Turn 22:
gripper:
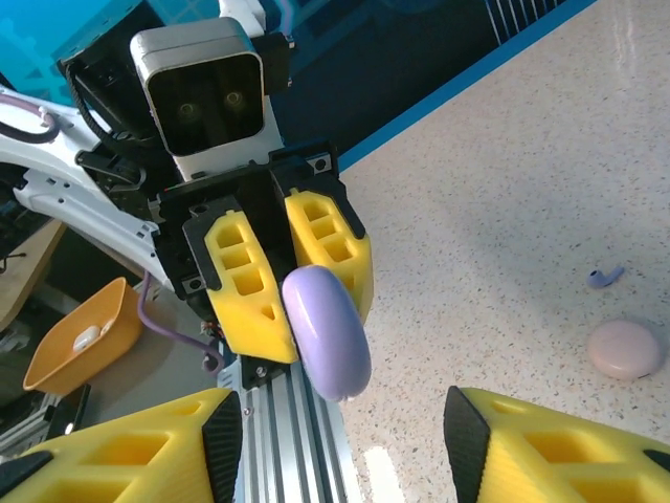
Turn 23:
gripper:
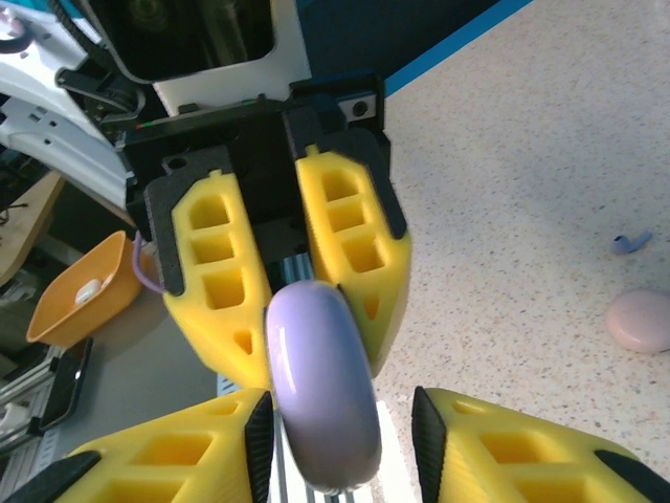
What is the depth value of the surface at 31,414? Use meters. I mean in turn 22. 0.769
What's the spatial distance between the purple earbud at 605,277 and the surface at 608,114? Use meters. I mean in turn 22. 0.245
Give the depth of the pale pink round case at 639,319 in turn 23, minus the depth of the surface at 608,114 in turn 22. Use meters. -0.202
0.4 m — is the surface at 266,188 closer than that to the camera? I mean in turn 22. yes
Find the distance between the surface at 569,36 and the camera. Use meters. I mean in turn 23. 0.530
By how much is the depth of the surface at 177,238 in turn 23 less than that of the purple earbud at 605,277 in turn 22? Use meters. 0.262
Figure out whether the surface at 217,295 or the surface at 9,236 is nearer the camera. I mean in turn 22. surface at 217,295
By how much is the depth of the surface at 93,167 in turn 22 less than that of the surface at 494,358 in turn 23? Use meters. 0.126
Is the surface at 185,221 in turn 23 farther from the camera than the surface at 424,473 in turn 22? no
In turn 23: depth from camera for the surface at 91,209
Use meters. 1.725
